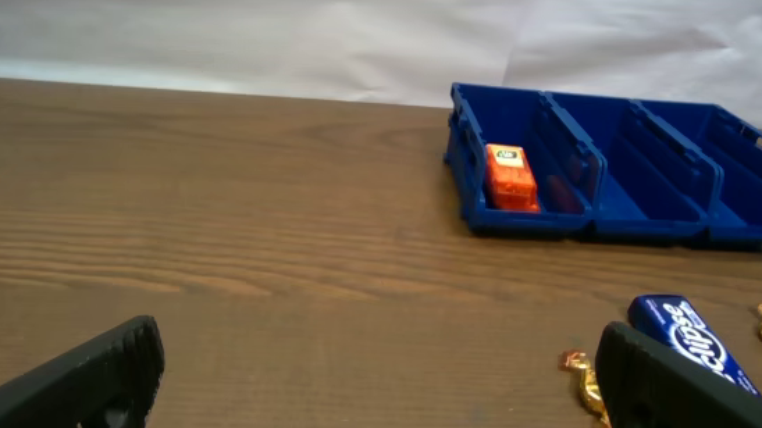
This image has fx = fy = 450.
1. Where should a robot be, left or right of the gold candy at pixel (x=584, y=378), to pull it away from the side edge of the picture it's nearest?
Left
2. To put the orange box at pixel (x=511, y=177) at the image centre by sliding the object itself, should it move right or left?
Left
